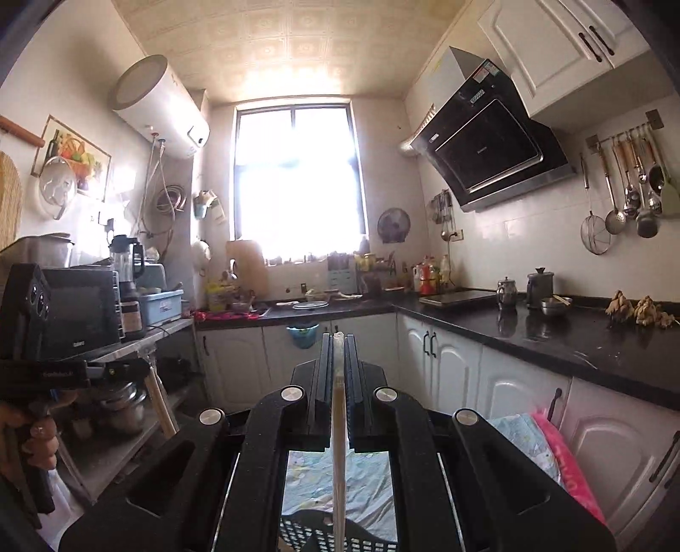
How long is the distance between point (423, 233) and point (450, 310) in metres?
1.150

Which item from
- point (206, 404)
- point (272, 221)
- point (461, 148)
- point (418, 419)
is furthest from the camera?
point (272, 221)

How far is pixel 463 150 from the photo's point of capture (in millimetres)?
1173

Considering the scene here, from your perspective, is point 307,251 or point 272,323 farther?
point 307,251

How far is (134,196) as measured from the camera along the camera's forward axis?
124.4 centimetres

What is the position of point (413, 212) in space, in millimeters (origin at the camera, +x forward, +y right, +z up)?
(2146, 658, 577)

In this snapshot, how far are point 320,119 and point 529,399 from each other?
2616 millimetres

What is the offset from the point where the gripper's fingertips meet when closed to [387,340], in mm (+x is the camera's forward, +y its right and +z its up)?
(1445, 308, -347)

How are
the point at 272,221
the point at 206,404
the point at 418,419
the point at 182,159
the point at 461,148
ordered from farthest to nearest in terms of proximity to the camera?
the point at 272,221 > the point at 182,159 > the point at 206,404 > the point at 461,148 > the point at 418,419

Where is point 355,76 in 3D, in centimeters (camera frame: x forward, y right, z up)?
(182.9, 15.7, 183.1)

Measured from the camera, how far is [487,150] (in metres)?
1.029

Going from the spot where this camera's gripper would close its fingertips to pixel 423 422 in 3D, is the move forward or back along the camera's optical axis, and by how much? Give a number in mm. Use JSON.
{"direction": "back", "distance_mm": 66}

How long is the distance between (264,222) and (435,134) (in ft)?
4.843

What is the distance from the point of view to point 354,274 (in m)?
2.083

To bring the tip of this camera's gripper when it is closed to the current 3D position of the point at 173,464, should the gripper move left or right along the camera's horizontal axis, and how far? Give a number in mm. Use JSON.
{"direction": "left", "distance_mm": 45}

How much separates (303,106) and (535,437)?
9.325 feet

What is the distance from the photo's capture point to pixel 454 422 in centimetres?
6.4

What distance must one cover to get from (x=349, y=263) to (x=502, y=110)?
1.565 meters

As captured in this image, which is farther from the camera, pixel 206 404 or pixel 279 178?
pixel 279 178

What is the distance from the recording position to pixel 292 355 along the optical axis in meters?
1.494

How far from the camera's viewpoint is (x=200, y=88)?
63.19 inches

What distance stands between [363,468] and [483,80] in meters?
1.365

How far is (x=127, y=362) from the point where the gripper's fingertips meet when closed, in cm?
18.8

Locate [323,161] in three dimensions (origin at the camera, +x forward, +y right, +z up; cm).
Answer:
(216.4, -12.9, 104.4)

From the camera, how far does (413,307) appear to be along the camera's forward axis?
1380 mm

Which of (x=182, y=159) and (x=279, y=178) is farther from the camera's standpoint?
(x=279, y=178)

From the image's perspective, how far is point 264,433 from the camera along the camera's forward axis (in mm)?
60
